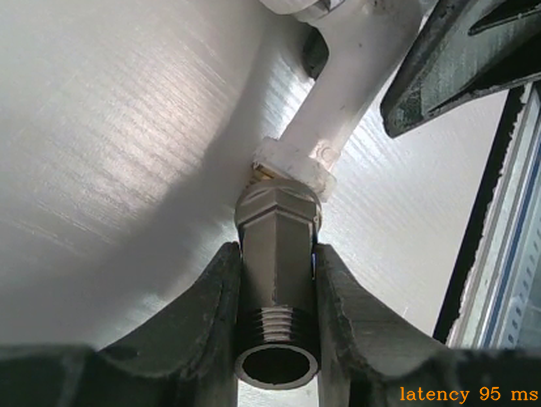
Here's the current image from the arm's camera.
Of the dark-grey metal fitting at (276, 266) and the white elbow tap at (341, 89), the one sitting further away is the white elbow tap.
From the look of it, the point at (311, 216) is 14.2 cm from the camera.
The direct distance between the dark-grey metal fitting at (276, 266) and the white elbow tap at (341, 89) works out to 5.8 cm.
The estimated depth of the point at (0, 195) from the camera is 11.2 cm.
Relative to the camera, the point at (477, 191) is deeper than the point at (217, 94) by 16.1 cm.
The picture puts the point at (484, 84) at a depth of 15.5 cm.
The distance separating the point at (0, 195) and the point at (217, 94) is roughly 6.6 cm.
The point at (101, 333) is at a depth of 13.4 cm.
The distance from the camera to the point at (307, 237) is 13.7 cm.
